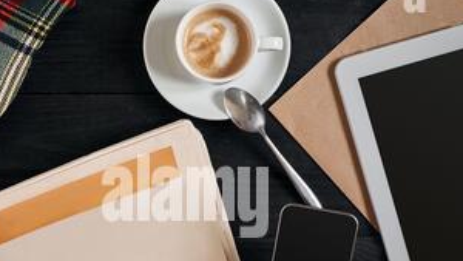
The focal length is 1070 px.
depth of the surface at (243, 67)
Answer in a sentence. That's 103.1cm.
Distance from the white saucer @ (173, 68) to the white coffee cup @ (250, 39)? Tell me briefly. Around 8.0cm.
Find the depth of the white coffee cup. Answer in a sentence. The white coffee cup sits about 103.3cm away.
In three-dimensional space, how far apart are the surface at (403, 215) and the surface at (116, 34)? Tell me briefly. ~33.9cm
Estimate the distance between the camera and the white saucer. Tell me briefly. About 104.8cm.
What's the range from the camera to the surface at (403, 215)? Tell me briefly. 107.6cm.
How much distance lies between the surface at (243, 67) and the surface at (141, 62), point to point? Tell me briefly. Somewhere around 10.5cm.
